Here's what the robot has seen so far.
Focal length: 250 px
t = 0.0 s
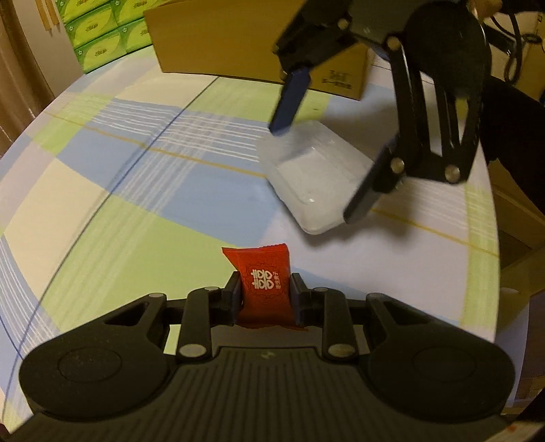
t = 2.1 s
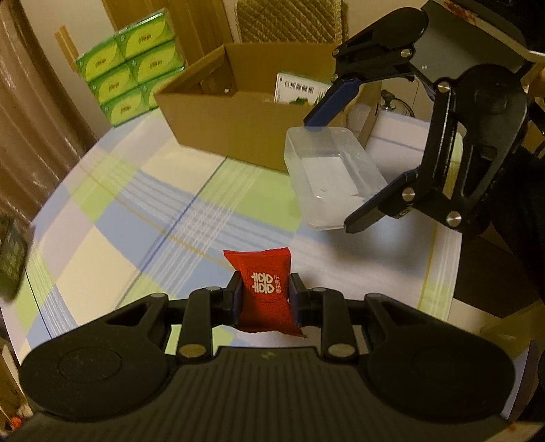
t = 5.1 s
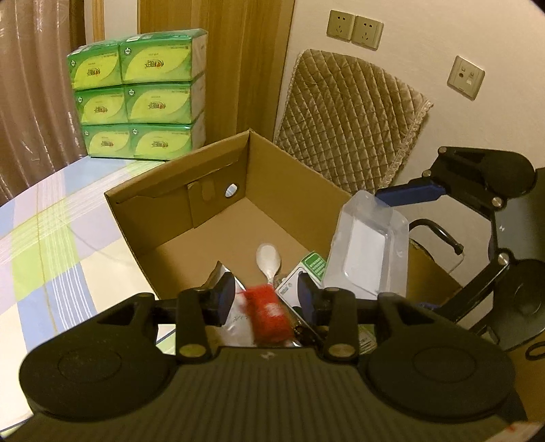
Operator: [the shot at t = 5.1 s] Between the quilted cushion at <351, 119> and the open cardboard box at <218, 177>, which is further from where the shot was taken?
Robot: the quilted cushion
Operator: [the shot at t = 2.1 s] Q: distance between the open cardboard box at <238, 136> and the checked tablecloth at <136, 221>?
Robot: 21.0cm
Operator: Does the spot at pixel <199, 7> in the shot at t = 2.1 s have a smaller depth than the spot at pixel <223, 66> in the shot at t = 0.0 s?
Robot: no
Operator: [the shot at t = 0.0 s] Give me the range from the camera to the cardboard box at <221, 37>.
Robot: 26.2cm
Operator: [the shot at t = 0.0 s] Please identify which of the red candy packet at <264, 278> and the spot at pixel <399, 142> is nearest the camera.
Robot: the spot at pixel <399, 142>
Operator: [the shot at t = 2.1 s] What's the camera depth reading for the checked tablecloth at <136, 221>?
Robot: 37.0cm
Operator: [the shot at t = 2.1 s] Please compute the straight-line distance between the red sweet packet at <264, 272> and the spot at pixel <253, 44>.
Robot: 45.4cm
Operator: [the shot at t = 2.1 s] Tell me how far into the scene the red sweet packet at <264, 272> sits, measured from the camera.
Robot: 14.3cm
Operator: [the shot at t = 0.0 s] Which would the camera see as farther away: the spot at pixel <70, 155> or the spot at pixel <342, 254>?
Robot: the spot at pixel <70, 155>
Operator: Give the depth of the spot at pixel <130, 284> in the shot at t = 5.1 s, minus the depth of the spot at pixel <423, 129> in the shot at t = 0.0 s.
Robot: 17.9cm
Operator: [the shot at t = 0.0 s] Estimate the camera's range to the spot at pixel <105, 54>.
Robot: 41.5cm
